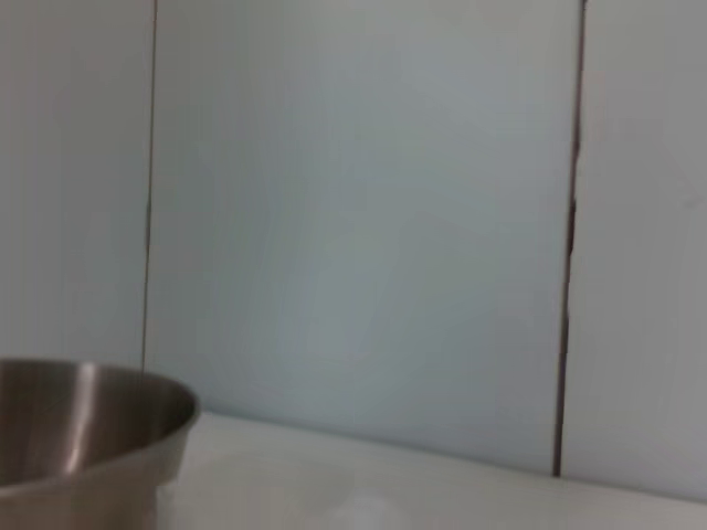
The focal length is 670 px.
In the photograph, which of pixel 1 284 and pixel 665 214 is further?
pixel 1 284

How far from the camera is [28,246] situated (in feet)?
2.383

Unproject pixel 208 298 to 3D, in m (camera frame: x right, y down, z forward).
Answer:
(-0.148, 0.031, 0.648)

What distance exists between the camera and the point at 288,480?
0.480 m

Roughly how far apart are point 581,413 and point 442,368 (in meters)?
0.112

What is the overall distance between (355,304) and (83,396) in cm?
25.9

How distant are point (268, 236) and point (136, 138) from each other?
18.0 centimetres

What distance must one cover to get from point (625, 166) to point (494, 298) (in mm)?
138

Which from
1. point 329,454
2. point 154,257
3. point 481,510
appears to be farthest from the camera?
point 154,257

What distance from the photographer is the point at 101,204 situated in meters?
0.691

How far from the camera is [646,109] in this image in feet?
1.572

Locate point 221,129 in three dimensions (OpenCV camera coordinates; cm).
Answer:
(-13.2, -12.9, 63.4)

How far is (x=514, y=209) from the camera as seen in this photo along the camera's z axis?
1.716 ft

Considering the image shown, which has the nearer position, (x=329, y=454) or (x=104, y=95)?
(x=329, y=454)

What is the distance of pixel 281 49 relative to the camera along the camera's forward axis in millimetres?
605

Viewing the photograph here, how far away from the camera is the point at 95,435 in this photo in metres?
0.374

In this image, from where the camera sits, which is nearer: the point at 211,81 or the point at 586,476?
the point at 586,476

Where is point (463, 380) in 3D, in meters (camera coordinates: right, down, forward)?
(0.084, 0.093, 0.547)

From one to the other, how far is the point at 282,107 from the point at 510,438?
347 mm

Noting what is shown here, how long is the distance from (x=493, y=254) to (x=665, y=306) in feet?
0.422

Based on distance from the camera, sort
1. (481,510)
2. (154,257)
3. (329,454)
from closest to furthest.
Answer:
(481,510) → (329,454) → (154,257)

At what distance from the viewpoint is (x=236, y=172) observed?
0.629m

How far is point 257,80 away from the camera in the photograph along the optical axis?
61.6cm
